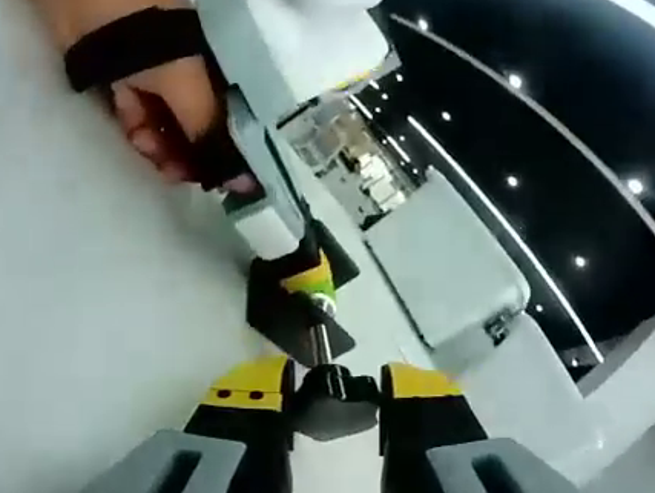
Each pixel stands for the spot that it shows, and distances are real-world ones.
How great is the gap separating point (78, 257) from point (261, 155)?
3.22 inches

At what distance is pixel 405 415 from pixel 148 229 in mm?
119

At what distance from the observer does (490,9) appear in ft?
7.45

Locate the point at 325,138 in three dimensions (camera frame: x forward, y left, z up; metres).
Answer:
(3.248, 0.019, 1.119)

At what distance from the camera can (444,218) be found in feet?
2.55

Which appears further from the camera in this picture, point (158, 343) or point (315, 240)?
point (315, 240)

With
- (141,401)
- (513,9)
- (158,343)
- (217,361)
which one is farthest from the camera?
(513,9)

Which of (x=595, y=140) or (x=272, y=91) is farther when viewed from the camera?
(x=595, y=140)

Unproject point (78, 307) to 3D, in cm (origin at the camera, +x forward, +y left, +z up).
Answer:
(7.3, 7.2, -2.1)

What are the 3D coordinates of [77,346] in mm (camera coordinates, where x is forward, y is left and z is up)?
(66, 68, -30)

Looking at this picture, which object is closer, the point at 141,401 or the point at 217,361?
the point at 141,401

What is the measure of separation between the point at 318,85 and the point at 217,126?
44mm

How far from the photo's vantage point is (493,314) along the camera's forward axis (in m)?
0.70

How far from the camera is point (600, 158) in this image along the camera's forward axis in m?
2.00

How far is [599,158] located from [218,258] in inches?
123.07

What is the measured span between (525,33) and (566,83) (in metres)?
0.62

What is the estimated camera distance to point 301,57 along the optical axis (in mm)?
105

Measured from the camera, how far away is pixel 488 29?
2505 millimetres

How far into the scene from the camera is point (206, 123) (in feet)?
0.38

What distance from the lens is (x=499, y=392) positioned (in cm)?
59.0

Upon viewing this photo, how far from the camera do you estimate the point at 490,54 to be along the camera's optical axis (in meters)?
2.79

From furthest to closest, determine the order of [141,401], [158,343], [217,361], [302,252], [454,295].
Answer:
[454,295] → [302,252] → [217,361] → [158,343] → [141,401]

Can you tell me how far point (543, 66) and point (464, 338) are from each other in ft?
9.54
